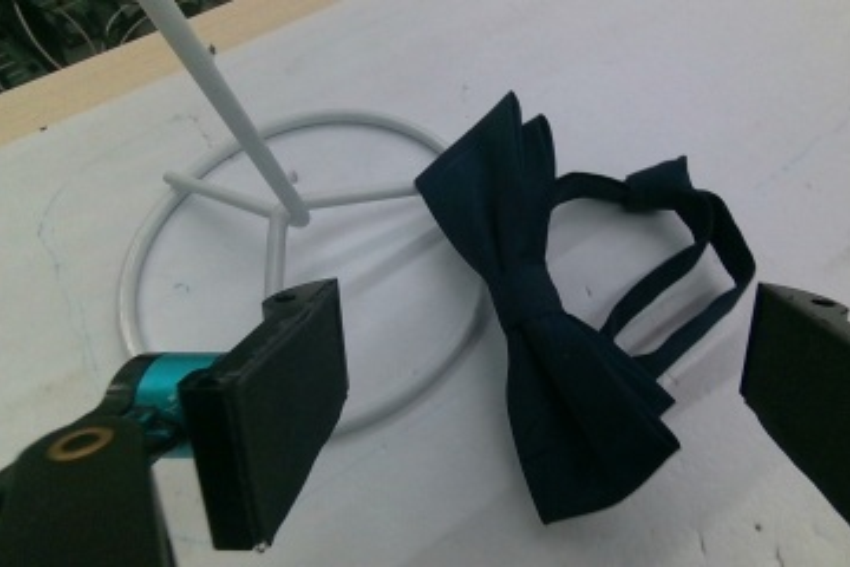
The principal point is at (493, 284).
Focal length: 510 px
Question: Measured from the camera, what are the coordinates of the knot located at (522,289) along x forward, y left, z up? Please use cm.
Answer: (14.8, -0.8, -0.2)

